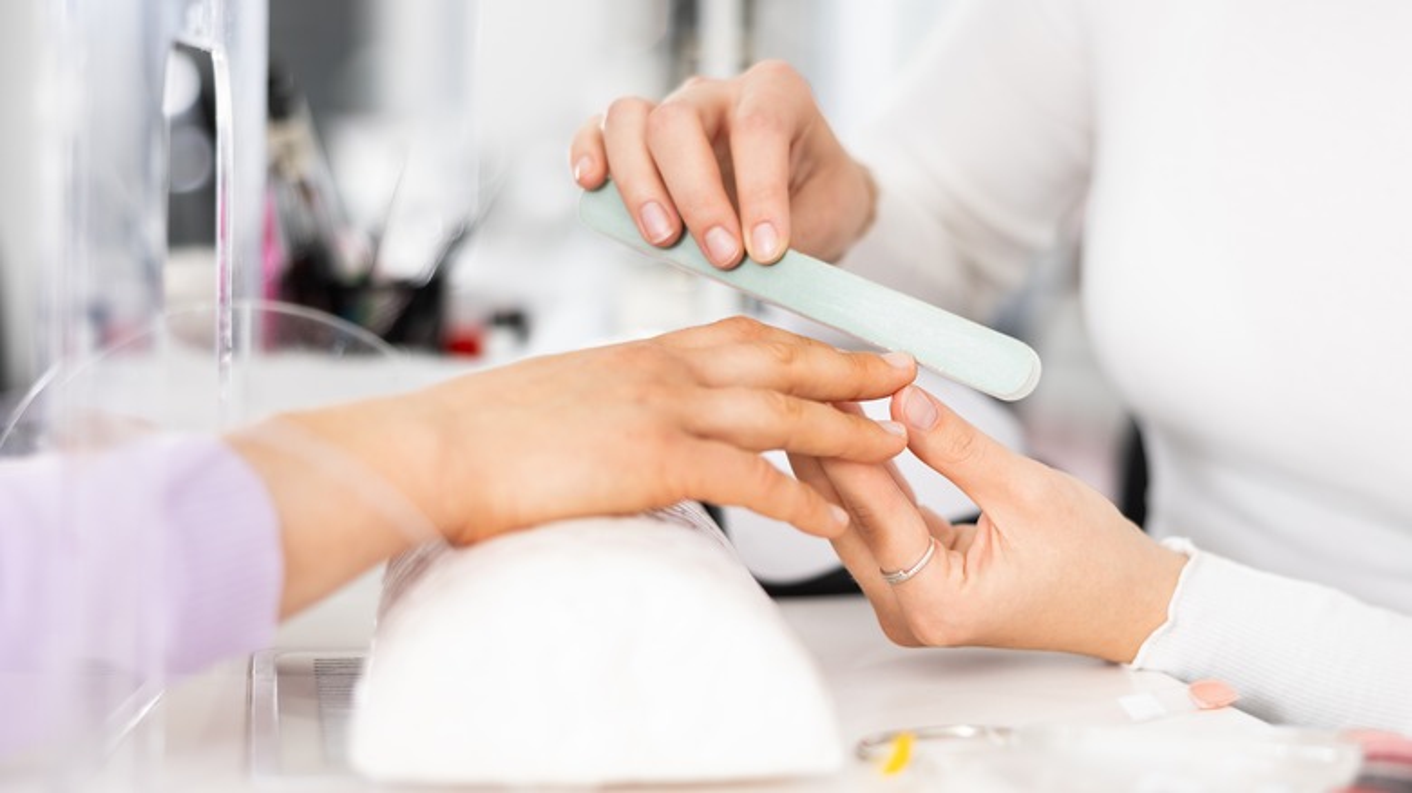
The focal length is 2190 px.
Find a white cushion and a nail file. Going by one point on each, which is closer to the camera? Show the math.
White cushion: pixel (589, 665), depth ≈ 65.0 cm
Nail file: pixel (844, 306), depth ≈ 81.0 cm
Comparison: 65.0 < 81.0
Answer: white cushion
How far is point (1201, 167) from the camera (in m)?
1.054
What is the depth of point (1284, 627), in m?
0.838
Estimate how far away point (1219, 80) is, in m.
1.058
